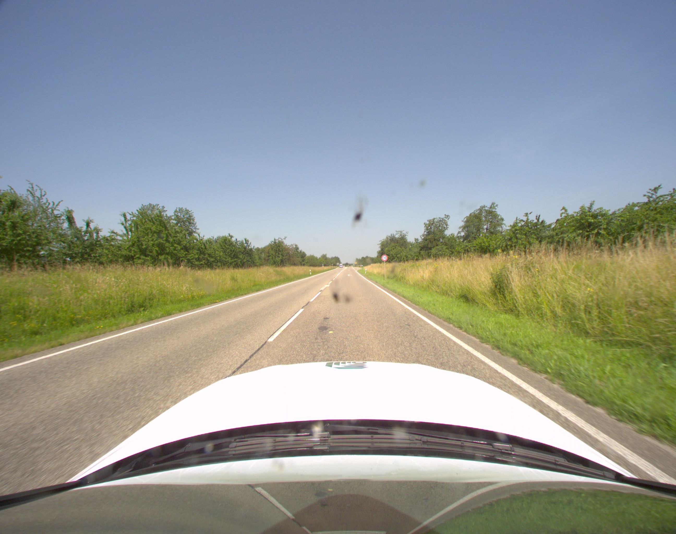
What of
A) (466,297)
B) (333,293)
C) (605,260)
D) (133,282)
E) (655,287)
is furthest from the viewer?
(333,293)

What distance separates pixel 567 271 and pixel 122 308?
14.1 m

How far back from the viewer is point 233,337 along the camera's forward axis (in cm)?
570

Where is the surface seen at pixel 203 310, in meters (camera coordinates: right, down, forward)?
(-5.31, 1.68, 9.63)

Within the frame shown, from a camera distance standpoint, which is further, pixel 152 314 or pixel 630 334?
pixel 152 314

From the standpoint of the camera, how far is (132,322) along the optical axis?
727 centimetres

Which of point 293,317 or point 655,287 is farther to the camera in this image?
point 293,317

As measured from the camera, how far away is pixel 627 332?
4.20 m

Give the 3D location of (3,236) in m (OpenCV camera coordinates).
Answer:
(-16.70, -1.42, 12.45)

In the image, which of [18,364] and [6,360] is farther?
[6,360]

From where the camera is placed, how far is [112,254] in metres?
21.8

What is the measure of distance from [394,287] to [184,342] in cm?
1287

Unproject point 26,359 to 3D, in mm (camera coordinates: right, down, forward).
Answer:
(-5651, 1656, 4520)

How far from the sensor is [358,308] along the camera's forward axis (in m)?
9.31

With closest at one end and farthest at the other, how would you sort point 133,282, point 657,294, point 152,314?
point 657,294
point 152,314
point 133,282

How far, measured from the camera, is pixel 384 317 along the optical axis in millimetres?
7451

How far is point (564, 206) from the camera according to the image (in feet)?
120

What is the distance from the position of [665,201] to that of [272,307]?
4158 centimetres

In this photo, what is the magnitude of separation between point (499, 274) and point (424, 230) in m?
47.5

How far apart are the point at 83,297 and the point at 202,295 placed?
4.92 metres

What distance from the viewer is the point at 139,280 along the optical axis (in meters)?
11.4

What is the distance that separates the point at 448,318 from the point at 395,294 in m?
6.54

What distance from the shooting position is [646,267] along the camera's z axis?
16.2 feet
